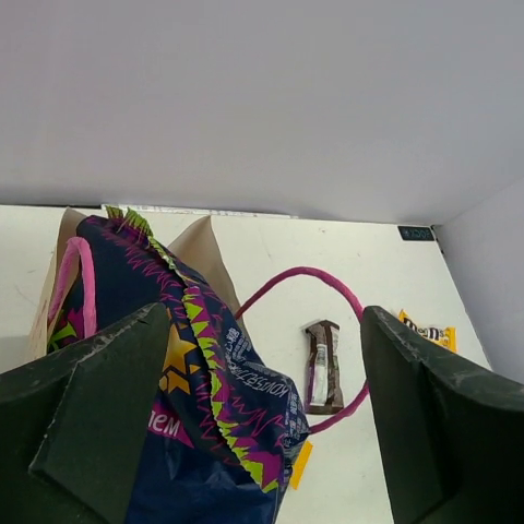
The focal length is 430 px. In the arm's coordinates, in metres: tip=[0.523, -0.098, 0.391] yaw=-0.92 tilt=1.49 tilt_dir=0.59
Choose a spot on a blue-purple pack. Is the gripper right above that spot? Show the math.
Blue-purple pack: at (211, 415)
Going straight down, the gripper lands at: (226, 342)
Gap right in the picture ≈ -0.005 m
Gap up in the picture ≈ -0.030 m
Picture right, in the arm's axes = (cos(yaw), sin(yaw)) = (cos(-0.92), sin(-0.92)) = (0.606, -0.796)
Picture up, in the arm's axes = (-sin(yaw), cos(yaw)) = (0.796, 0.606)
Move = gap right × picture right + gap up × picture up = -0.005 × (0.606, -0.796) + (-0.030) × (0.796, 0.606) = (-0.027, -0.014) m
Goal = tip + move = (0.523, -0.098) + (-0.027, -0.014) = (0.496, -0.112) m
Length of the move = √((-0.027)² + (-0.014)²) = 0.030 m
Lined up (within 0.02 m)? 0.030 ≥ 0.02, so no
